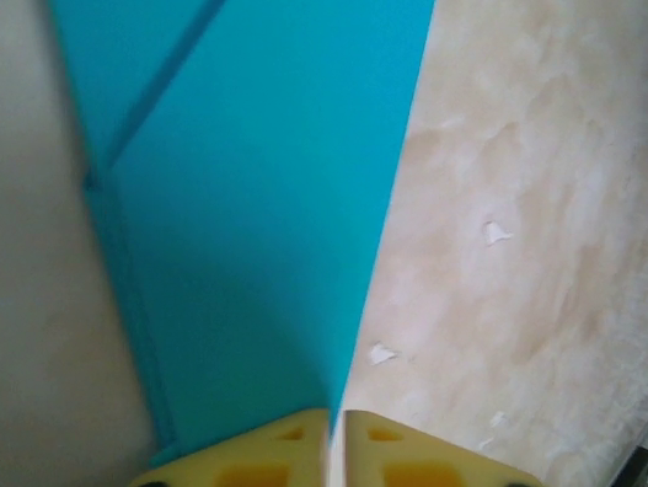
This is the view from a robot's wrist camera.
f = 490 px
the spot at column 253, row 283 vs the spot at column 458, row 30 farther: spot at column 458, row 30
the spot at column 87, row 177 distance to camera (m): 0.061
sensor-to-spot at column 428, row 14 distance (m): 0.088
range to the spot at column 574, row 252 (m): 0.185
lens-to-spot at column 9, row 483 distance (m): 0.062
